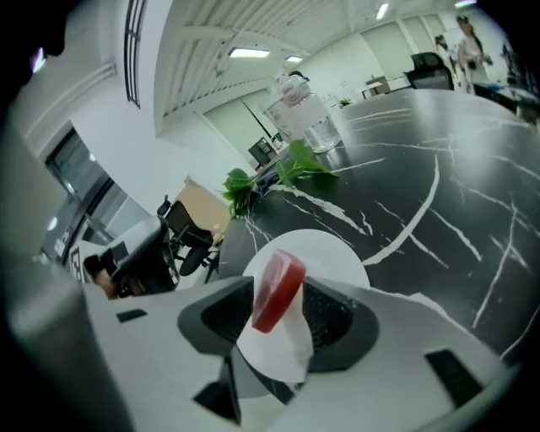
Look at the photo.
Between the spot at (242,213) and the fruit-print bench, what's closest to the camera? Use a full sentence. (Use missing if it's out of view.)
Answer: missing
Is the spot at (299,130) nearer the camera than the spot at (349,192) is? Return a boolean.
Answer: False
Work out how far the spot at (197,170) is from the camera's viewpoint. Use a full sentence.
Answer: From where the picture was taken, the spot at (197,170) is about 241.5 centimetres away.
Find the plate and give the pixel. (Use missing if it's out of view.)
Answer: (317,247)
